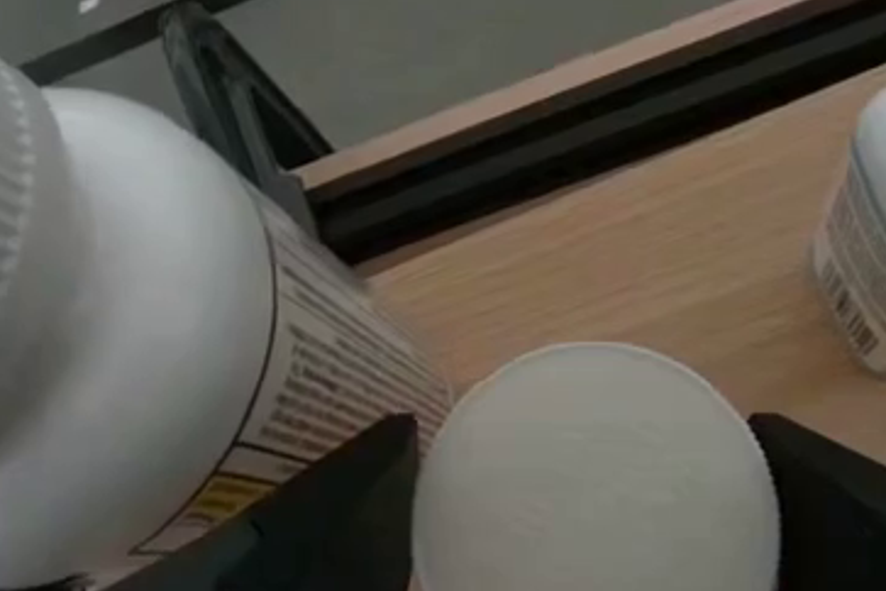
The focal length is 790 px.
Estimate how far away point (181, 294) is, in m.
0.086
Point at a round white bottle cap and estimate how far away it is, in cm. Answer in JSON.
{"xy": [594, 531], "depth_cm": 9.3}
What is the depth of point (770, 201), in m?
0.181
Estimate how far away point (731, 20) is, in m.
0.224
